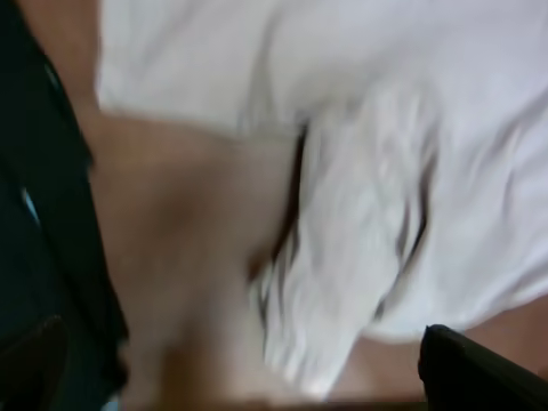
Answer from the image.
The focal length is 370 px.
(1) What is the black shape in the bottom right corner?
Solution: Probably part of the gripper
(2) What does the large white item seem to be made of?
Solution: It seems to be made of soft fabric.
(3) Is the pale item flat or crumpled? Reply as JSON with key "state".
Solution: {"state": "crumpled"}
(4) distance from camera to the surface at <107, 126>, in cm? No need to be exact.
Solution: around 37 centimetres
